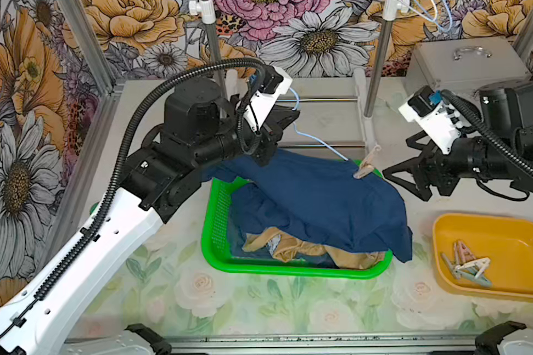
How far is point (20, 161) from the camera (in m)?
0.876
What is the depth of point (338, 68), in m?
1.255
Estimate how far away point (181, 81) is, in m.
0.424
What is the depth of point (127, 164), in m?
0.500
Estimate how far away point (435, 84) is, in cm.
102.1
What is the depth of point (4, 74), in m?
0.827
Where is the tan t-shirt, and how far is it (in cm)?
(283, 248), 80.4 cm
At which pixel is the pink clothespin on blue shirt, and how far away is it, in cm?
(464, 253), 88.7 cm
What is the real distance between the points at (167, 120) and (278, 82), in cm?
15.3
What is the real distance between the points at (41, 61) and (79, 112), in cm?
20.8
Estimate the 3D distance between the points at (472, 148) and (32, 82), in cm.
89.6
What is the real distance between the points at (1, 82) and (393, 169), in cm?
76.0
